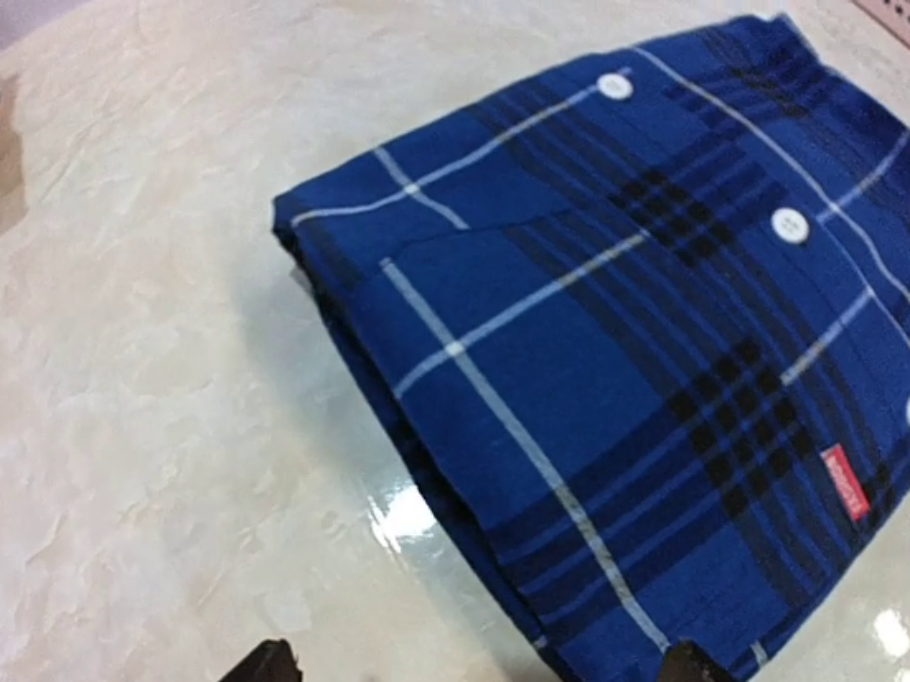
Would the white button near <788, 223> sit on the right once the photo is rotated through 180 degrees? no
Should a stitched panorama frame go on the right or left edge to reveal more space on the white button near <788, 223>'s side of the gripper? right
